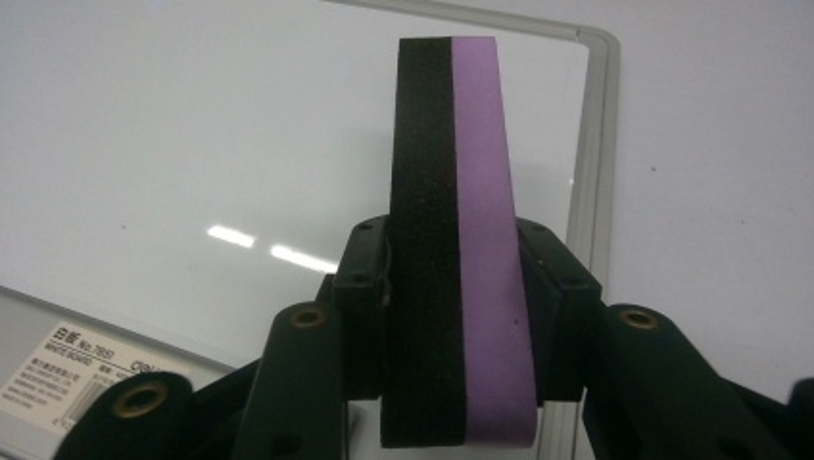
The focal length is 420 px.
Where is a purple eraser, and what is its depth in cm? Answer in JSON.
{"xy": [498, 361], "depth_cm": 8.1}
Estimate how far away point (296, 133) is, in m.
0.212
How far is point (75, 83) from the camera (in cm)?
23.5
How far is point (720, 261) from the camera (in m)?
0.180
